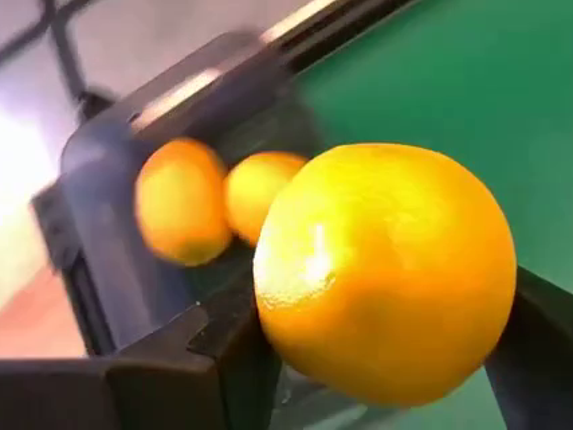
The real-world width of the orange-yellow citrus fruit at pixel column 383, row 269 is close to 4.6 centimetres.
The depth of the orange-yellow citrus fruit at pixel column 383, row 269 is 6.7 centimetres.
